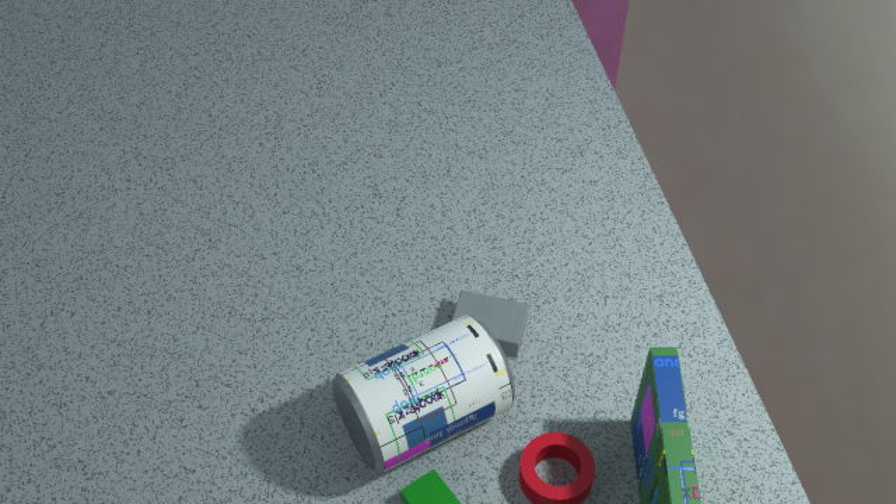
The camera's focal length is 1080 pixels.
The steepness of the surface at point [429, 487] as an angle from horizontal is 0°.
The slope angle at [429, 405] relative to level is 44°.
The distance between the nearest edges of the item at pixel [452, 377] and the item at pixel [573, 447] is 2.7 cm.
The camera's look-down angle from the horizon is 51°.
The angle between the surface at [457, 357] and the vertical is 79°.
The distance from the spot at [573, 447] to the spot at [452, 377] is 10.1 cm.
